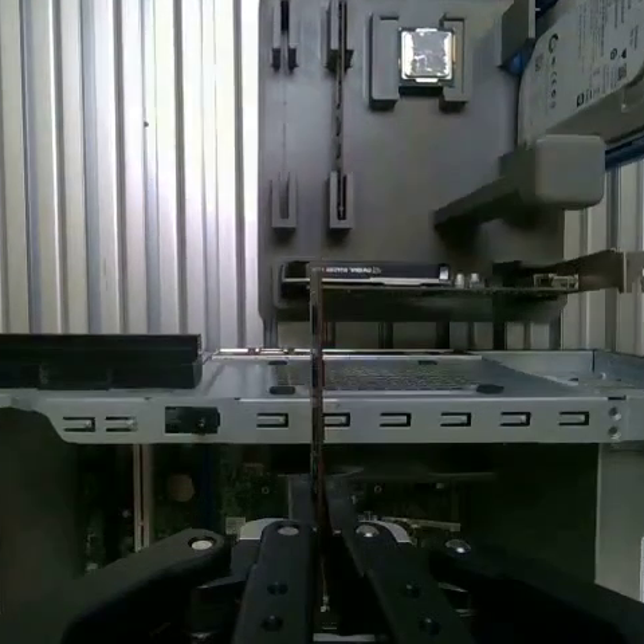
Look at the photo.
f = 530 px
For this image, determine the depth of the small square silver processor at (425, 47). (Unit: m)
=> 0.332 m
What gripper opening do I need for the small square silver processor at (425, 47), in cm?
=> 3.3 cm
